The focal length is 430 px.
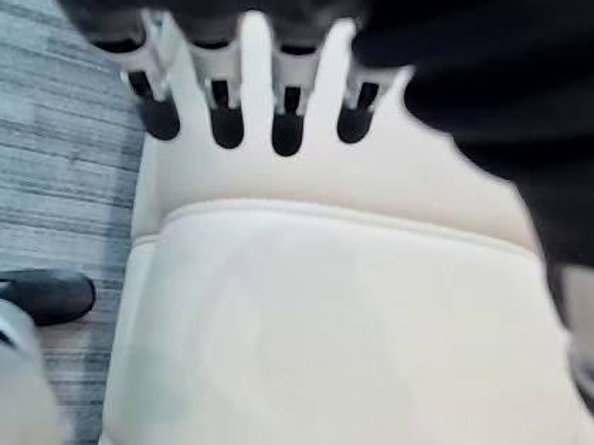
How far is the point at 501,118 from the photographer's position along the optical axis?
8.3 centimetres

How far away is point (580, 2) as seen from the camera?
0.07 metres

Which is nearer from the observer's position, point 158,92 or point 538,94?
point 538,94

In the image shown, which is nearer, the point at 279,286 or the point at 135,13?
the point at 135,13

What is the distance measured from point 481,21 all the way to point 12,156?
57.1 centimetres

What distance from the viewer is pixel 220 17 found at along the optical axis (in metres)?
0.10

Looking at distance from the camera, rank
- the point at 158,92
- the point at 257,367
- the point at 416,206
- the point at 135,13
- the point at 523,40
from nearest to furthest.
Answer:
the point at 523,40 → the point at 135,13 → the point at 158,92 → the point at 257,367 → the point at 416,206

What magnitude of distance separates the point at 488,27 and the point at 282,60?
74 millimetres

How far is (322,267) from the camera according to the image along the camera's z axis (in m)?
0.24

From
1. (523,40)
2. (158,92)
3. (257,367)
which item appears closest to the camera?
(523,40)

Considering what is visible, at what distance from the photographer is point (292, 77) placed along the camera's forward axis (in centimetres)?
14.1

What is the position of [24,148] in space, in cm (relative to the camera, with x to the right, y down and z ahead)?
(-33.4, -9.1, 51.0)

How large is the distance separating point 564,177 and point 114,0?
0.10 m

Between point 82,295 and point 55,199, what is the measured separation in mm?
125

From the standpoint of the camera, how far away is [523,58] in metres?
0.07

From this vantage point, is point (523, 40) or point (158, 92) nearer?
point (523, 40)

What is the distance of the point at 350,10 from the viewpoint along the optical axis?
0.279 ft

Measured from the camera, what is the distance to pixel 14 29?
52.5 centimetres

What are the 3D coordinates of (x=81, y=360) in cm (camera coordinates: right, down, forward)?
(-26.2, 16.8, 50.8)

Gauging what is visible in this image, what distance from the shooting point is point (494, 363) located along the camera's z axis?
0.902 feet

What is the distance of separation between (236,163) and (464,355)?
18.2 cm

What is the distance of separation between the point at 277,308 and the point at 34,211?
41.9cm

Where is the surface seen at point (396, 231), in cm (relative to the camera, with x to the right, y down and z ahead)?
(6.0, 0.6, 26.1)
